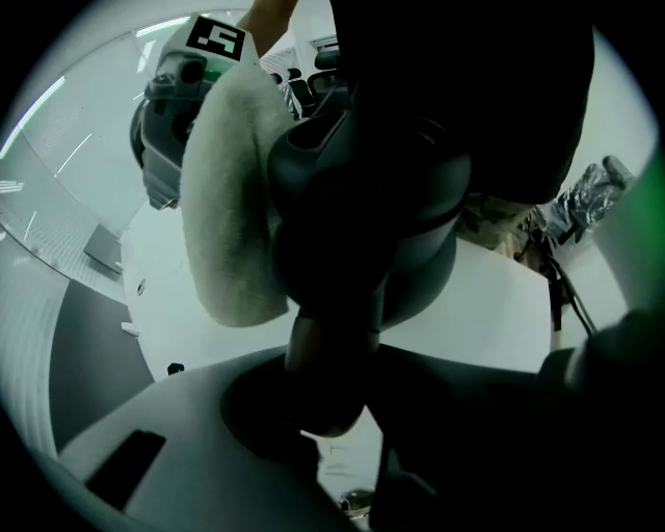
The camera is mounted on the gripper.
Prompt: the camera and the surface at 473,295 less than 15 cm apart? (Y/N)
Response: N

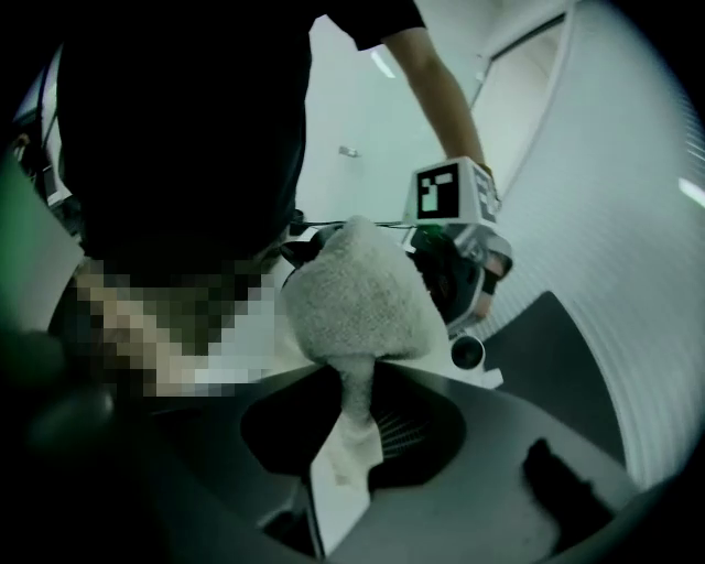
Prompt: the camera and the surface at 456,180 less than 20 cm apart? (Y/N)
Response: Y

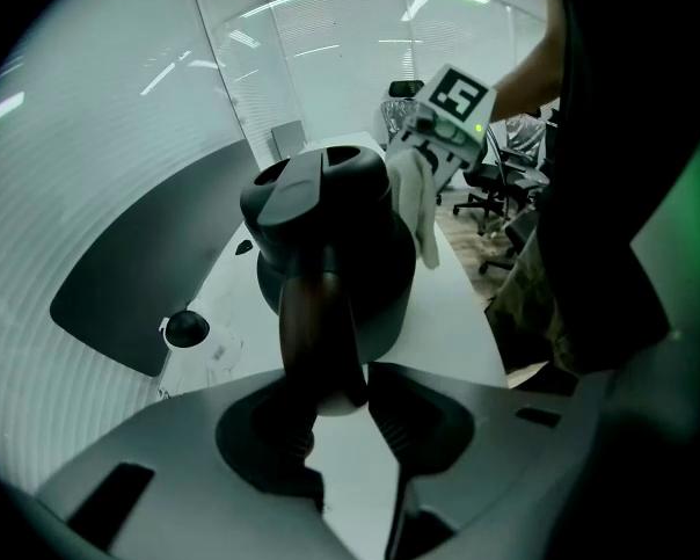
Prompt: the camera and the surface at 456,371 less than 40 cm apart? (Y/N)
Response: Y

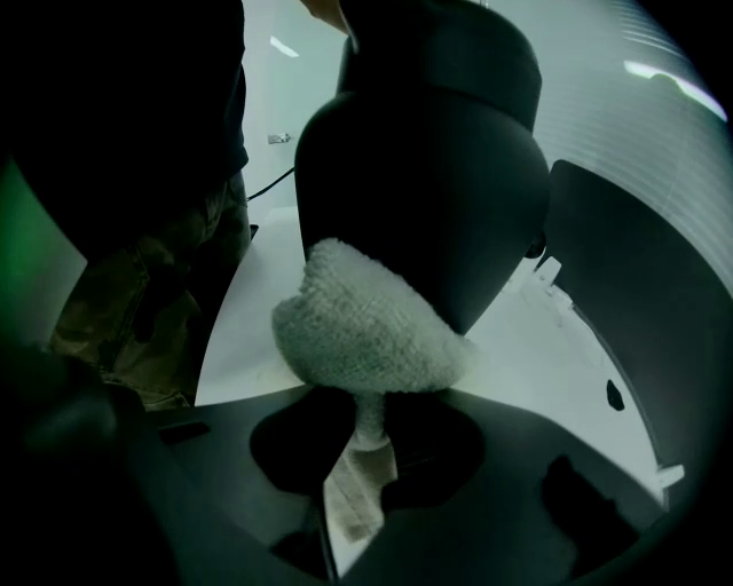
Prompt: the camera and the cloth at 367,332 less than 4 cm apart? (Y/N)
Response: N

